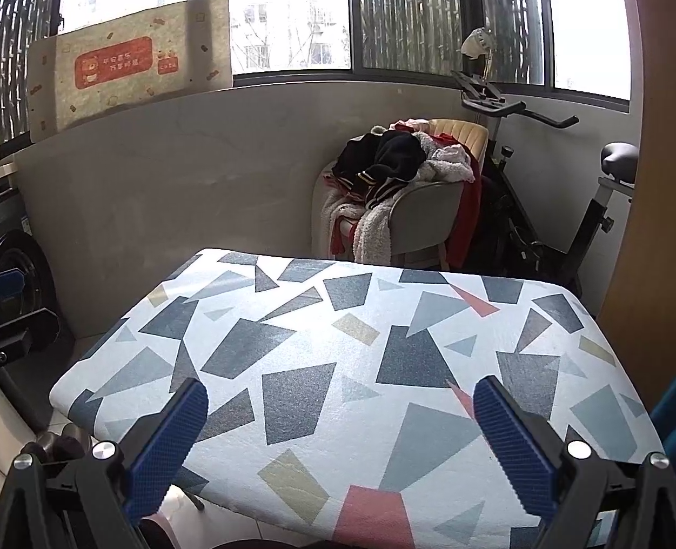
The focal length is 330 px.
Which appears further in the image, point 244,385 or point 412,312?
point 412,312

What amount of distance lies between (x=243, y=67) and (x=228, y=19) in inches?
10.21

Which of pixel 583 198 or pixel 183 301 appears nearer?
pixel 183 301

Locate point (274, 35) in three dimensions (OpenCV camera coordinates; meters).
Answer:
(-0.299, -1.120, 1.247)

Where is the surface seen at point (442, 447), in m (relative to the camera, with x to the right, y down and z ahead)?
(0.123, 0.201, 0.339)

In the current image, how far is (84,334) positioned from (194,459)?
4.995ft

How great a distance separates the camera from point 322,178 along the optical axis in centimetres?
133.9

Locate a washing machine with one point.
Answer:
(10,252)

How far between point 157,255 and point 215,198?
37.9 cm

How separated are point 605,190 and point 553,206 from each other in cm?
43.9

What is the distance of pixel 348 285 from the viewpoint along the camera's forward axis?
689mm

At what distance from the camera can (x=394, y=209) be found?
3.261 feet

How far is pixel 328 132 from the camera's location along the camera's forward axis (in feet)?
4.46

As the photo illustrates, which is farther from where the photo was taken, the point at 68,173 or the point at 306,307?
the point at 68,173

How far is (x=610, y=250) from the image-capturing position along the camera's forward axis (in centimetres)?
94.1

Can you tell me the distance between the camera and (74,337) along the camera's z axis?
130.4 centimetres

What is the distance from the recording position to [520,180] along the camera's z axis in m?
1.38

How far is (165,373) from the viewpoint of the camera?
462 mm
